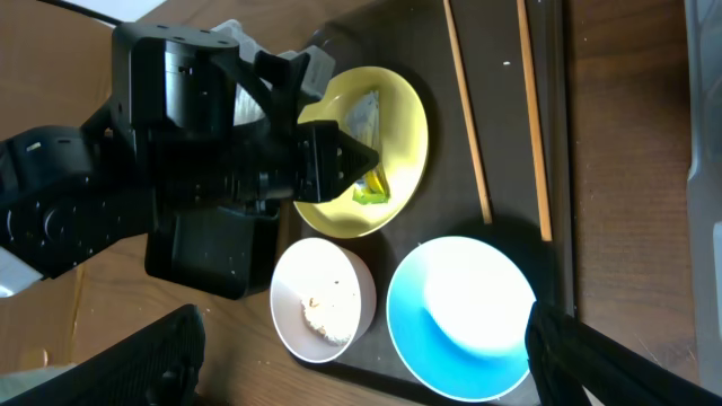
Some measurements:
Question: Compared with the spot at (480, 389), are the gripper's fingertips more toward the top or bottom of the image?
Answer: The gripper's fingertips are nearer the top of the image than the spot at (480, 389).

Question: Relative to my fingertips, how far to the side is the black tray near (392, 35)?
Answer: 3.5 centimetres right.

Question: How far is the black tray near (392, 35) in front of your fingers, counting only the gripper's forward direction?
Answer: I'd say 36.5 centimetres.

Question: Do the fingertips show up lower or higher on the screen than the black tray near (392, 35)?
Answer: The fingertips are lower in the shot.

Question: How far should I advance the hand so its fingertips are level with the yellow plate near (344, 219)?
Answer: About 28.6 centimetres.

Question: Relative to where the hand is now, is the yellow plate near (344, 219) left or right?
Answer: It's left for the yellow plate near (344, 219).

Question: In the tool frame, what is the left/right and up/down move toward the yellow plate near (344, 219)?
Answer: You'd move 1.6 centimetres left and 11.4 centimetres down.

